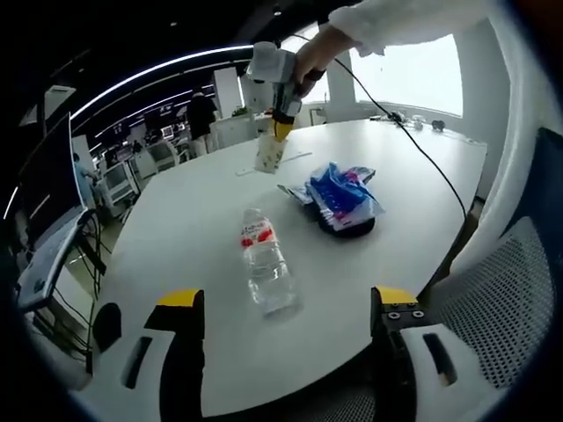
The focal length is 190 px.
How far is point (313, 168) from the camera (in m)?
0.551
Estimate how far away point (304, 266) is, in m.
0.250
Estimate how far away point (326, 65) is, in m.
0.262
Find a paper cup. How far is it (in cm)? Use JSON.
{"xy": [270, 149], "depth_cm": 37.6}
